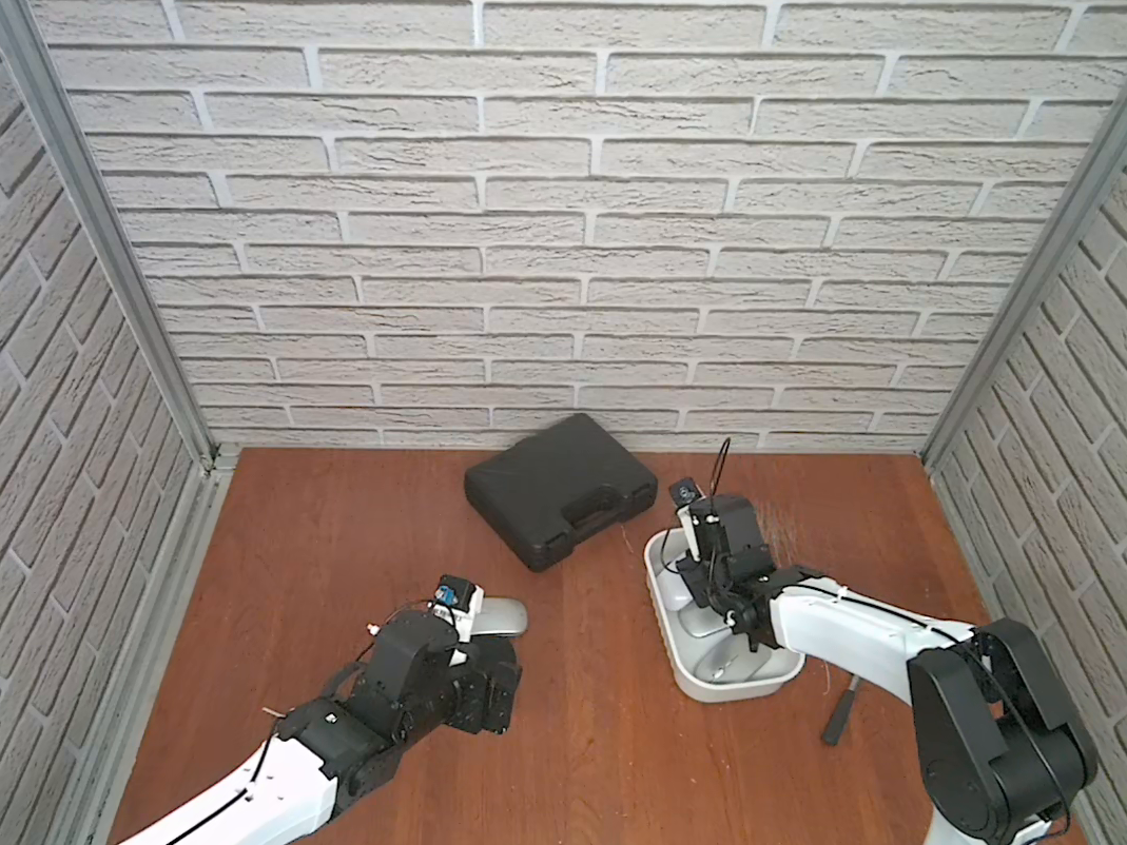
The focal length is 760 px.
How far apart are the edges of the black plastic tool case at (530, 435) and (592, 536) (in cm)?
19.5
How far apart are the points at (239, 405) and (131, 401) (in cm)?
17.7
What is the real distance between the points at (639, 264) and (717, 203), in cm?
12.3
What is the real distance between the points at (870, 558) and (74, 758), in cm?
109.5
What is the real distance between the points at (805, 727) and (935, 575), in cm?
33.2
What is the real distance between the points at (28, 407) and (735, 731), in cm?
89.0
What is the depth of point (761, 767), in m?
0.914
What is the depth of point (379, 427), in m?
1.239
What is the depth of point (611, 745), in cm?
92.5
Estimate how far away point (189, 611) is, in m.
1.044
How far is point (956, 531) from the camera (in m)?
1.204
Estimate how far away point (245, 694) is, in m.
0.962
